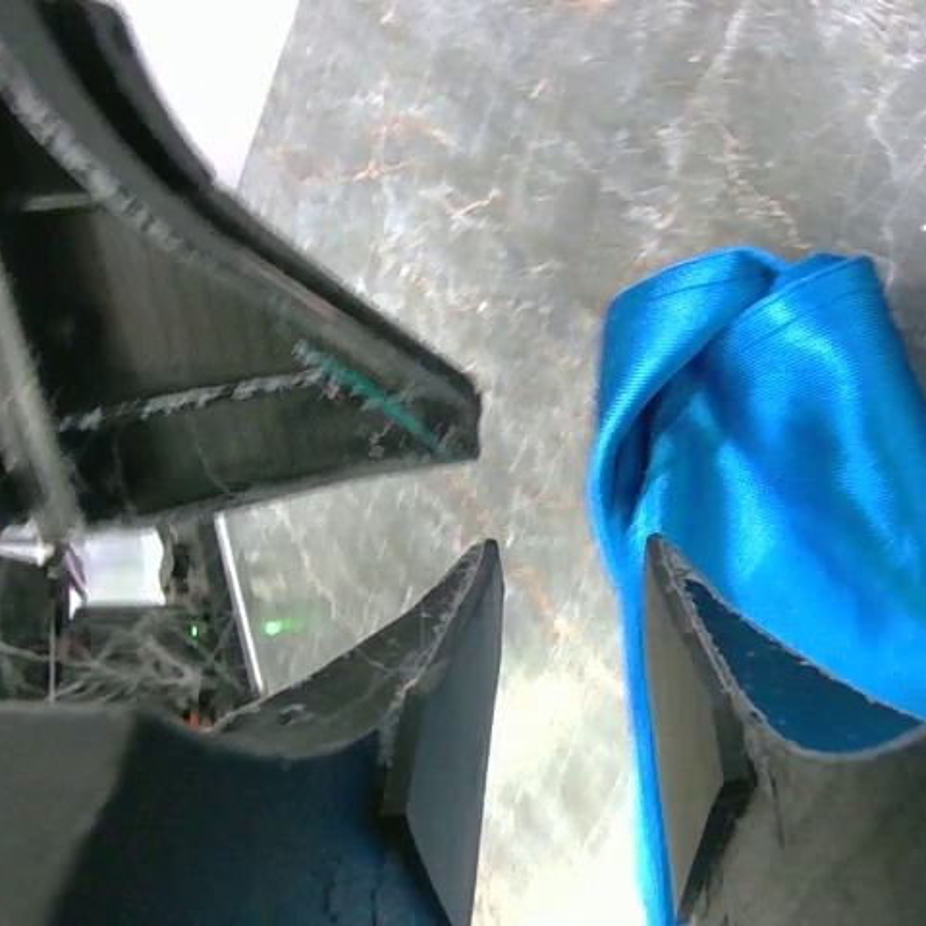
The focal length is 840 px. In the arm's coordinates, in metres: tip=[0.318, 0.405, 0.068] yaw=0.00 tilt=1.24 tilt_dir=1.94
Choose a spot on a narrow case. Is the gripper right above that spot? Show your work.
Narrow case: at (789, 502)
Spot straight below the gripper: (754, 572)
Offset right in the image ≈ 0.027 m
Offset up in the image ≈ 0.010 m
Image right, in the arm's axes = (cos(yaw), sin(yaw)) = (cos(0.00), sin(0.00)) = (1.000, 0.000)
Image up, in the arm's axes = (-sin(yaw), cos(yaw)) = (0.000, 1.000)
Move = offset right × image right + offset up × image up = 0.027 × (1.000, 0.000) + 0.010 × (0.000, 1.000) = (0.027, 0.010) m
Target = tip + move = (0.318, 0.405) + (0.027, 0.010) = (0.345, 0.415) m
Distance to move = √(0.027² + 0.010²) = 0.029 m
Lined up (within 0.02 m)? 0.029 ≥ 0.02, so no
